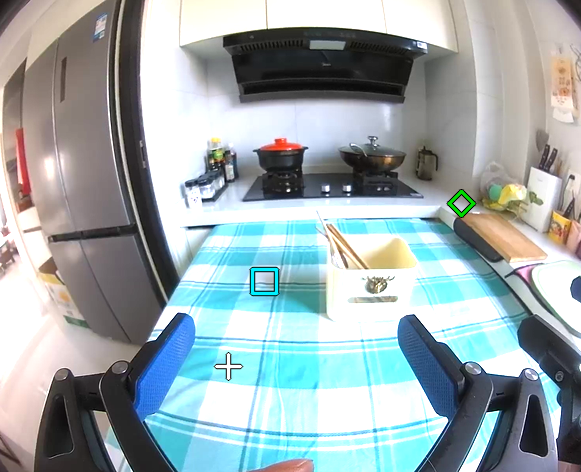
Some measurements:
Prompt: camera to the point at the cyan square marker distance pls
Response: 57.2 centimeters

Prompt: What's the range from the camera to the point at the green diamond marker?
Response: 84.6 centimeters

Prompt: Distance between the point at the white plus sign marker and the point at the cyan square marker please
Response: 24.6 centimeters

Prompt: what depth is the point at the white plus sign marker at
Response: 35.7 centimeters

